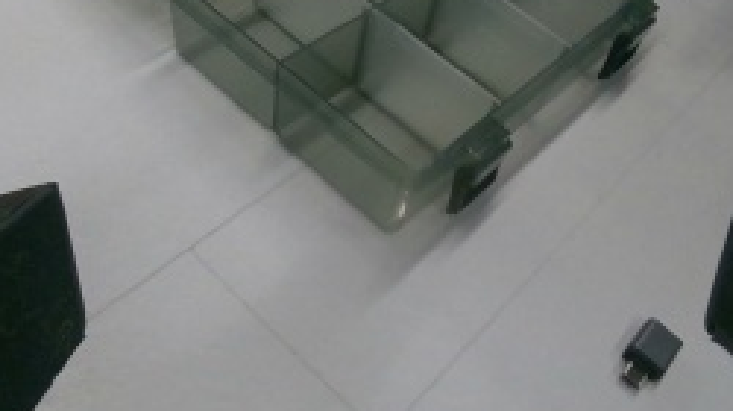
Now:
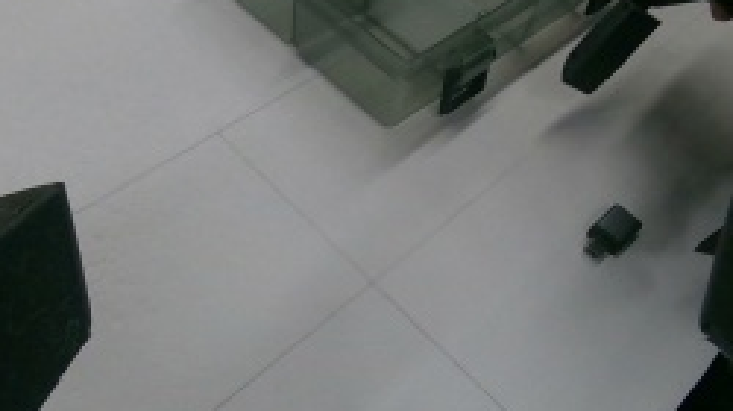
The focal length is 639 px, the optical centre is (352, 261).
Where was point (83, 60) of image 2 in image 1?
[25, 159]
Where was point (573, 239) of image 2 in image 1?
[605, 364]
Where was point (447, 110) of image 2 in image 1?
[456, 209]
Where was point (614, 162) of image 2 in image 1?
[643, 260]
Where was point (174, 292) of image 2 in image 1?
out of view
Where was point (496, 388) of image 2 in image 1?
out of view
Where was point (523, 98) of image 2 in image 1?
[540, 184]
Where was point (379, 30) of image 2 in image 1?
[370, 109]
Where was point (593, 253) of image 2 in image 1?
[630, 381]
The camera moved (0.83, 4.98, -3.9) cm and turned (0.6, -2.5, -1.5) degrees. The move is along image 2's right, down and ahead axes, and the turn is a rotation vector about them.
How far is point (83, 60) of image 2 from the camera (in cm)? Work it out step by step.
Match in image 1: (25, 159)
Lens distortion: small
Corrected for the turn = (25, 159) rotated by (-0.6, 2.5, 1.5) degrees = (63, 160)
Disparity in y = 160 - 60 = 100 px
Pixels from centre = 160 - 261 = -101 px
Depth = (focal length × move down - pixels from centre × move ahead) / disparity = (639 × 4.98 - (-101) × (-3.9)) / 100 = (3182.22 - 393.9) / 100 = 2788.32 / 100 = 27.9 cm
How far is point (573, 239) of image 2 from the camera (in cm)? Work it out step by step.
Match in image 1: (605, 364)
Lens distortion: small
Corrected for the turn = (605, 364) rotated by (-0.6, 2.5, 1.5) degrees = (635, 380)
Disparity in y = 380 - 239 = 141 px
Pixels from centre = 380 - 261 = 119 px
Depth = (focal length × move down - pixels from centre × move ahead) / disparity = (639 × 4.98 - 119 × (-3.9)) / 141 = (3182.22 - (-464.1)) / 141 = 3646.32 / 141 = 25.9 cm
